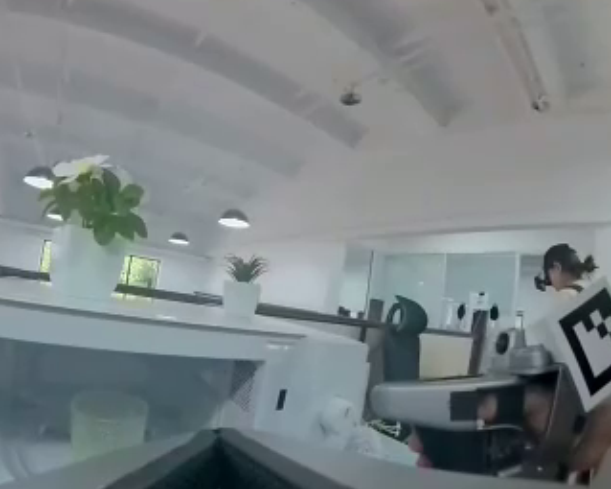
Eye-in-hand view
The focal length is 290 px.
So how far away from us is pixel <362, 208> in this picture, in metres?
4.61

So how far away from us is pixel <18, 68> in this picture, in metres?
2.19

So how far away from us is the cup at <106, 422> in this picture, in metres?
0.18

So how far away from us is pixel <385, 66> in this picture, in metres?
2.98

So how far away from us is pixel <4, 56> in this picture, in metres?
1.97

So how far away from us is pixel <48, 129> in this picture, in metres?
3.19

